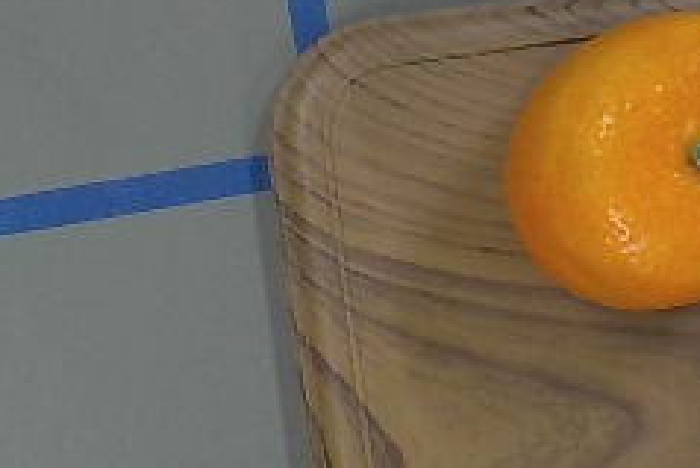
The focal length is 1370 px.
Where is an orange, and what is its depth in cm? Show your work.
Position in the image: (666, 154)
Edges: (667, 13), (667, 307)
Span in pixels = 307 - 13 = 294 px
True span: about 6.8 cm
Depth = focal length * true span / span in pixels = 1370 * 6.8 / 294 = 31.7 cm
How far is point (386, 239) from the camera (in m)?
0.36
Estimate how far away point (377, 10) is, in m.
0.37
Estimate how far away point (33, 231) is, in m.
0.37
